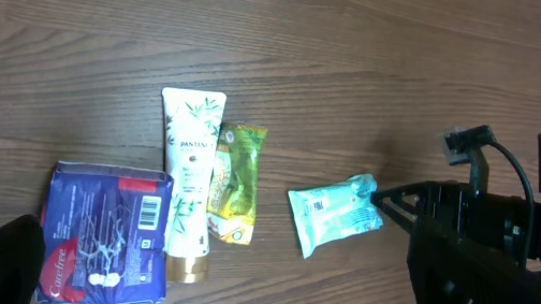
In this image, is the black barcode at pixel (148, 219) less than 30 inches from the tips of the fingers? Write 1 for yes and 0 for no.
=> 1
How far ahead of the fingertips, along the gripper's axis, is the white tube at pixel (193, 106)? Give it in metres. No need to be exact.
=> Still 0.30 metres.
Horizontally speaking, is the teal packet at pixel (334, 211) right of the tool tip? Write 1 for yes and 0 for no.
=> 1
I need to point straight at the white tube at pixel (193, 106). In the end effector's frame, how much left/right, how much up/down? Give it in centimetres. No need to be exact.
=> The sideways and vertical offset from the gripper's axis to the white tube at pixel (193, 106) is 3 centimetres left and 10 centimetres down.
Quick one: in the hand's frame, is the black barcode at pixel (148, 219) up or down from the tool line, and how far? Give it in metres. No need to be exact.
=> The TCP, moving up or down in the gripper's own frame to center on the black barcode at pixel (148, 219), needs to go 0.18 metres down.
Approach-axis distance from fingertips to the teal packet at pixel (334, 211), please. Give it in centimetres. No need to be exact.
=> 29 centimetres or so.
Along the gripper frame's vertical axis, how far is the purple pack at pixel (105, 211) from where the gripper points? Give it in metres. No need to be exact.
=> The up/down offset of the purple pack at pixel (105, 211) from the tool axis, in the gripper frame, is 0.16 metres down.
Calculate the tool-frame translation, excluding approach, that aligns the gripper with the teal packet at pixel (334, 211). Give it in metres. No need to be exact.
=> The in-plane displacement from the gripper axis to the teal packet at pixel (334, 211) amounts to 0.15 metres right and 0.25 metres down.
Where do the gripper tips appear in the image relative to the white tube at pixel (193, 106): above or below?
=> The gripper tips appear below the white tube at pixel (193, 106) in the image.
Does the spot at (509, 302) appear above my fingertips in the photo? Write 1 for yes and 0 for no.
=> 0.
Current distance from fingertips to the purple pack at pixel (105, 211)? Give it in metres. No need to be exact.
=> 0.27 metres, roughly.
